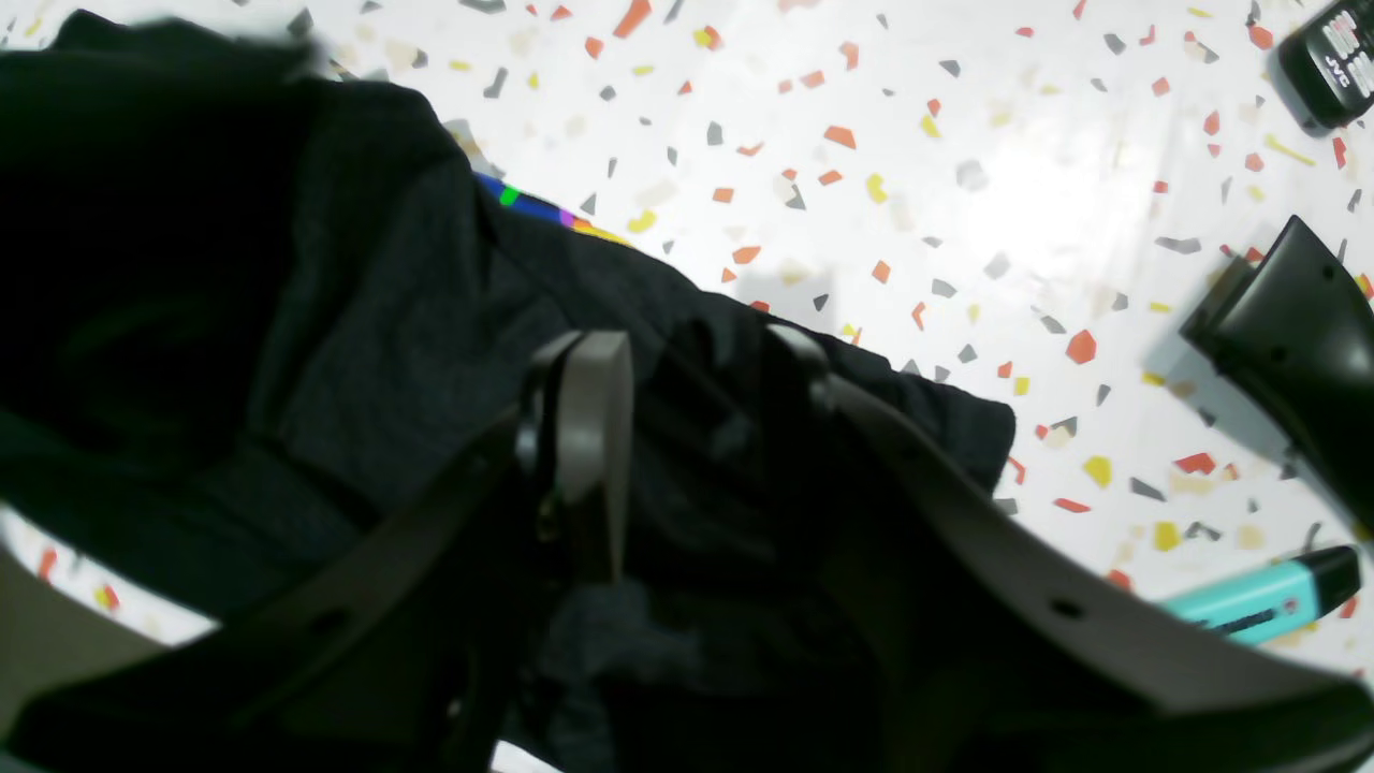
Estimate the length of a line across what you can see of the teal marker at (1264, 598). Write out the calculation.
Physical span ≈ 3.1 cm
Opposite edges: (1254, 569), (1277, 637)
Span in pixels = √((1277 − 1254)² + (637 − 569)²) = 72 px
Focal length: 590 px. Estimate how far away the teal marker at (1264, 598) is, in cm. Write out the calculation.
Distance = focal length × physical span / span in pixels = 590 × 3.1 / 72 = 25.4 cm
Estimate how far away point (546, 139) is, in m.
0.239
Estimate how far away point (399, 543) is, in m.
0.067
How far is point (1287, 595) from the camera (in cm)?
24.9
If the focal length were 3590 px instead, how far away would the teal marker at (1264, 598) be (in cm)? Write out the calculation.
Distance = focal length × physical span / span in pixels = 3590 × 3.1 / 72 = 154.6 cm
